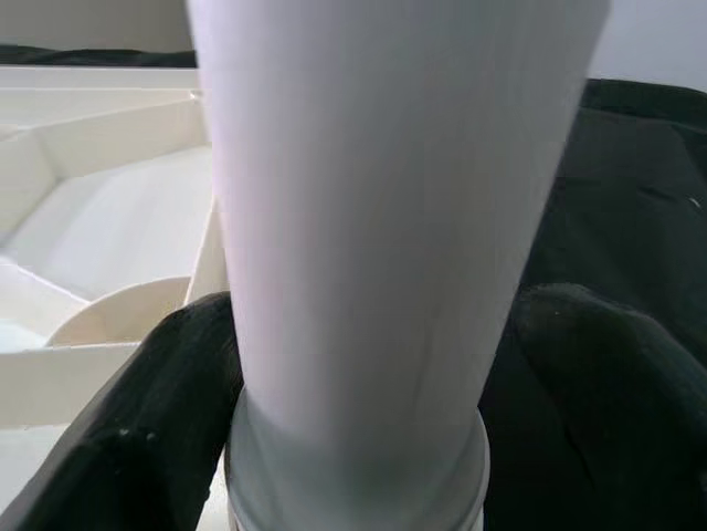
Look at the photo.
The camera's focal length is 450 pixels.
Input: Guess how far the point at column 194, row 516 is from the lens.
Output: About 6.2cm.
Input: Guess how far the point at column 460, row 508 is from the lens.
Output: About 6.8cm.
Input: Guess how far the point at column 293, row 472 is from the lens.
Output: About 6.6cm.
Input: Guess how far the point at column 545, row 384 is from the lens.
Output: About 8.6cm.
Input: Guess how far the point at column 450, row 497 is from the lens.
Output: About 6.8cm.
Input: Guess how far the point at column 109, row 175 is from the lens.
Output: About 29.4cm.
